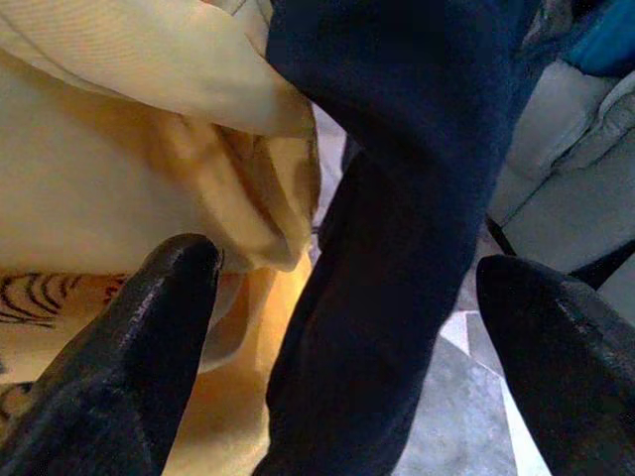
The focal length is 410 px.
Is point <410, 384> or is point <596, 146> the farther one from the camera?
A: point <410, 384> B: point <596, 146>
B
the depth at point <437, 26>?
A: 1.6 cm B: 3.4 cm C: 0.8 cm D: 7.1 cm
D
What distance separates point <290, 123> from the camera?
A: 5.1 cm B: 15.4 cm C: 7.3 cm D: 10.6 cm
D
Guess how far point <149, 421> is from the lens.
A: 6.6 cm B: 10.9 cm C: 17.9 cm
A
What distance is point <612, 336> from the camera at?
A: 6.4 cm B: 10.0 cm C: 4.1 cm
A
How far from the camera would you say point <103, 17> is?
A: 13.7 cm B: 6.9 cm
B
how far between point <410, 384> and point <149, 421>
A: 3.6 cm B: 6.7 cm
B
